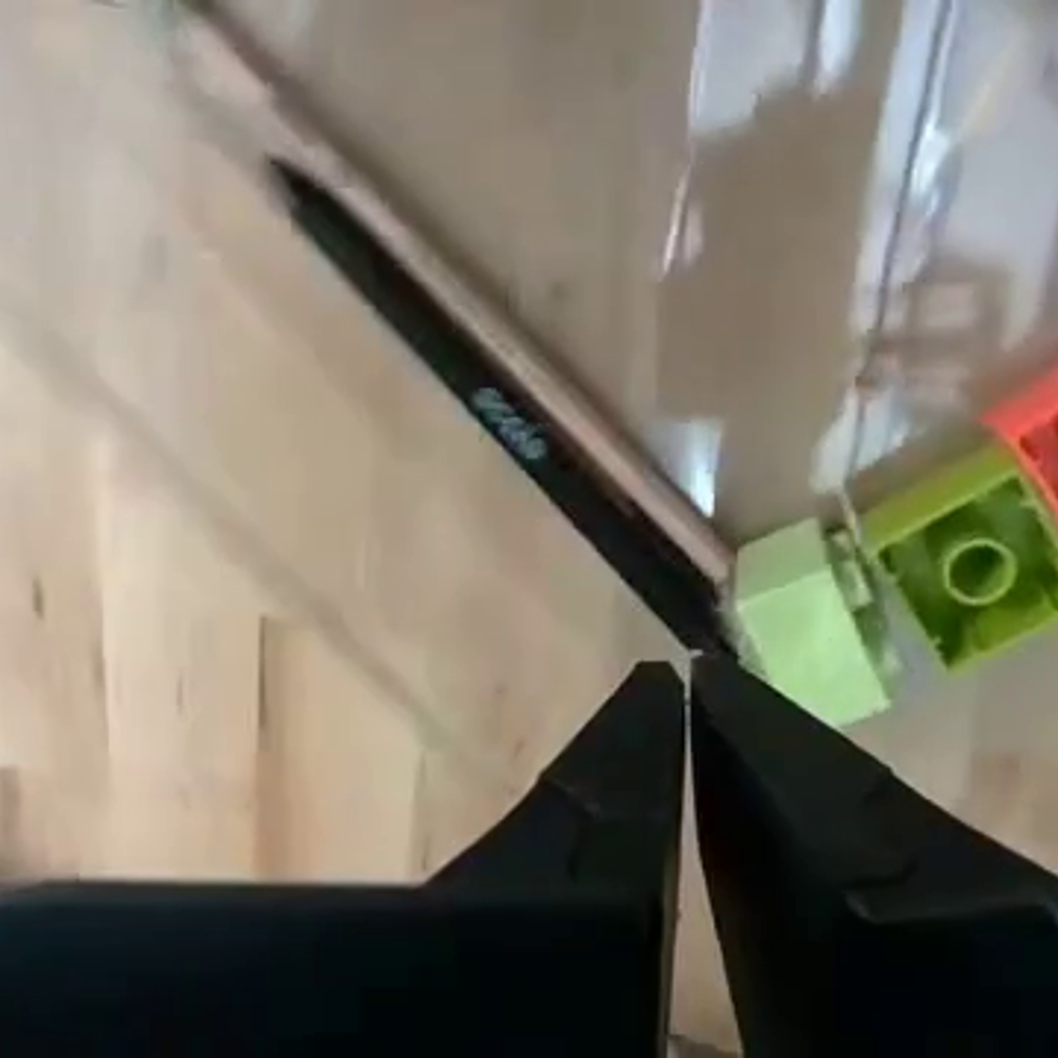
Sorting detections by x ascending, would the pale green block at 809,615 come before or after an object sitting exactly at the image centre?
after
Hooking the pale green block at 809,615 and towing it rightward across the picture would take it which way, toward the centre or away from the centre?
away from the centre
